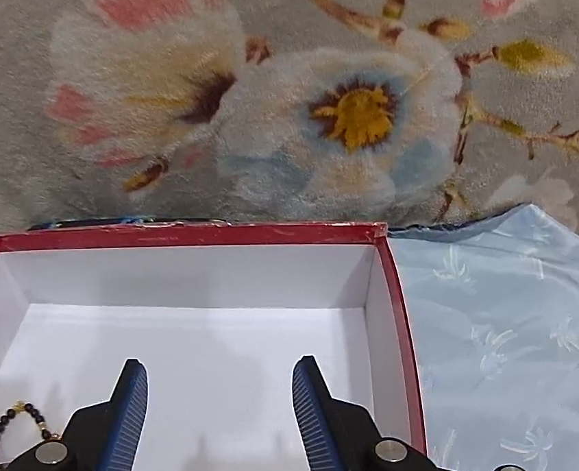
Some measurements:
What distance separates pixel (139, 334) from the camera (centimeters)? About 33.2 cm from the camera.
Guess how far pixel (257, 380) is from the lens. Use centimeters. Pixel (257, 380) sits about 30.2 cm away.
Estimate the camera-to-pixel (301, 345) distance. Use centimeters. I'd estimate 32.4 cm.
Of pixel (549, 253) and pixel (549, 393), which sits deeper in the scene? Probably pixel (549, 253).
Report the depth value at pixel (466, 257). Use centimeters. 38.3 cm from the camera.
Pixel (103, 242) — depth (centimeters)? 30.5 cm from the camera.
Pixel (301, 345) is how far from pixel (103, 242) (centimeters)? About 17.4 cm, straight-line.
